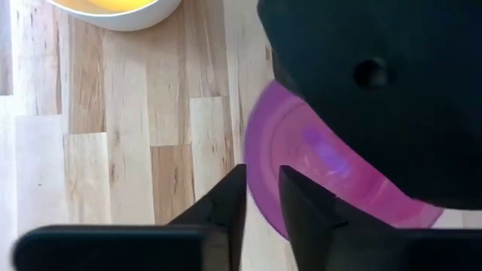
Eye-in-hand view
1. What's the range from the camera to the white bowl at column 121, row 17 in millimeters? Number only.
212
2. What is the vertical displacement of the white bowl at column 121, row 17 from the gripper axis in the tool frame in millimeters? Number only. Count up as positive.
82
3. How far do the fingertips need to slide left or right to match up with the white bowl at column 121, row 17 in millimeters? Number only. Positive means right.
-117
